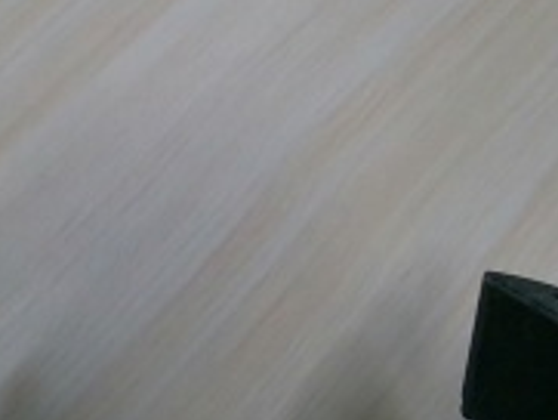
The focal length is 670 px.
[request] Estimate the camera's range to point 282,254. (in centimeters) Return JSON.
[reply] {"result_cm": 12.8}
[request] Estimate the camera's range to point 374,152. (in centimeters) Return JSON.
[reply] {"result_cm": 14.1}
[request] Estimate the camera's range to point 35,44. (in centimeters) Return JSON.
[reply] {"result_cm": 14.0}
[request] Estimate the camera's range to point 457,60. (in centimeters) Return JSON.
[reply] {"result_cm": 15.3}
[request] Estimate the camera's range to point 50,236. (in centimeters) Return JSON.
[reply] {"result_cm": 12.3}
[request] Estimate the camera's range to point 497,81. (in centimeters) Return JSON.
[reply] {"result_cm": 15.2}
